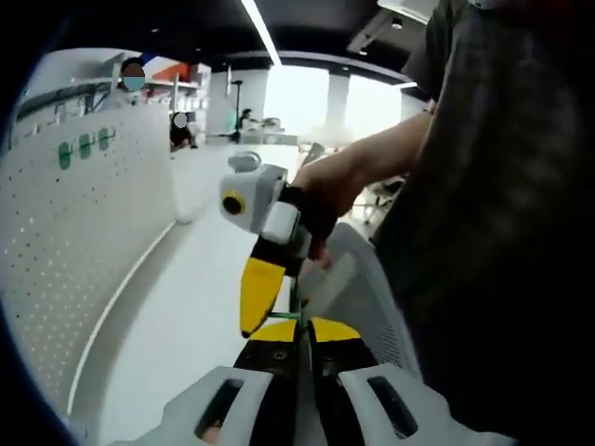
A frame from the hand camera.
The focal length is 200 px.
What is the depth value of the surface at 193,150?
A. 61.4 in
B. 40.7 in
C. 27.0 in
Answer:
A
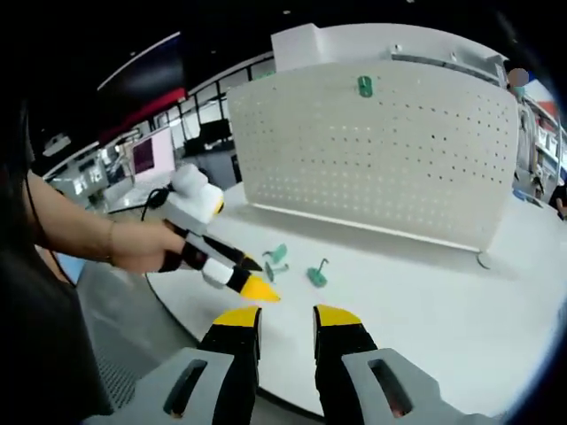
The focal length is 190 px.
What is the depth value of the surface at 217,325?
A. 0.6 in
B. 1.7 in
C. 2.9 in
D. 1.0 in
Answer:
C
